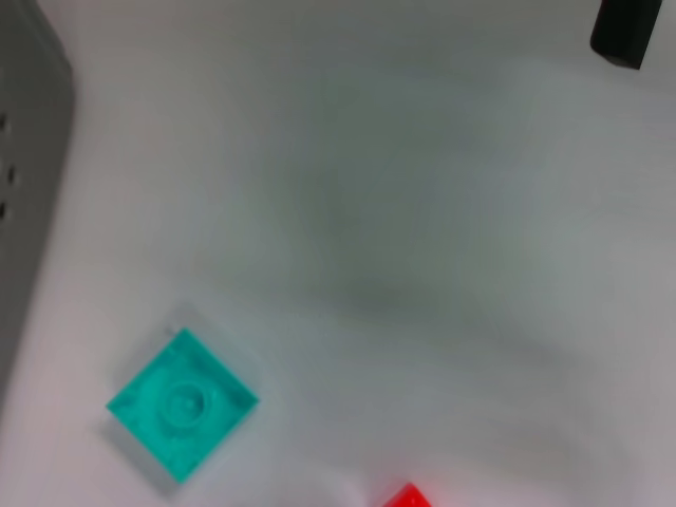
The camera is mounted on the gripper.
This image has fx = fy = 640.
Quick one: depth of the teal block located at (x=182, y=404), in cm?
19.3 centimeters

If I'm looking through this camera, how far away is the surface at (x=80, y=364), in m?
0.202 meters

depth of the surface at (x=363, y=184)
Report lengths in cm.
21.6 centimeters

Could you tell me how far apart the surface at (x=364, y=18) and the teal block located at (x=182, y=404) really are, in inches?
5.7 inches

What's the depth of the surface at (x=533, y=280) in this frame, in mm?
209 millimeters

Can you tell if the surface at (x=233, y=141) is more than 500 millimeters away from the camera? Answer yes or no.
no

